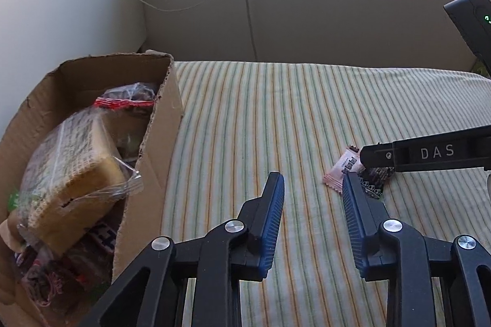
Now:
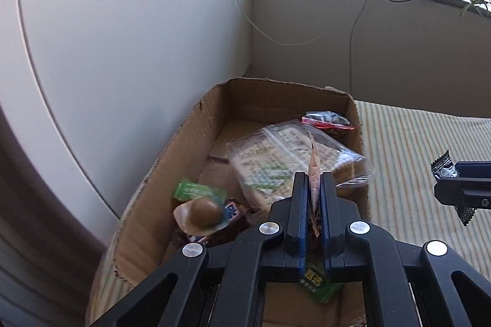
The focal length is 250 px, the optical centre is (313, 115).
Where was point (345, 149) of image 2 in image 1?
[101, 141]
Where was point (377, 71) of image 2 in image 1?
[282, 26]
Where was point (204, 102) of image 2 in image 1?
[32, 97]
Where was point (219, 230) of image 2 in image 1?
[28, 245]
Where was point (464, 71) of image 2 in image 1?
[390, 18]
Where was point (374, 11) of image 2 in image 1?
out of view
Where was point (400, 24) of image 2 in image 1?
out of view
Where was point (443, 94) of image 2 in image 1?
[367, 46]
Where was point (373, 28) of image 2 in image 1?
out of view
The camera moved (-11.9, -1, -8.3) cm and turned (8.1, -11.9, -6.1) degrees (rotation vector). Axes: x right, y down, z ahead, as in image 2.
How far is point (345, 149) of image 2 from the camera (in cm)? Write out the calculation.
Same point in image 1: (101, 141)
Lens distortion: too large to triangulate
Depth ≈ 19.9 cm
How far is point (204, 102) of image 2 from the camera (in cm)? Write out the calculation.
Same point in image 1: (32, 97)
Lens distortion: too large to triangulate
Depth ≈ 25.8 cm
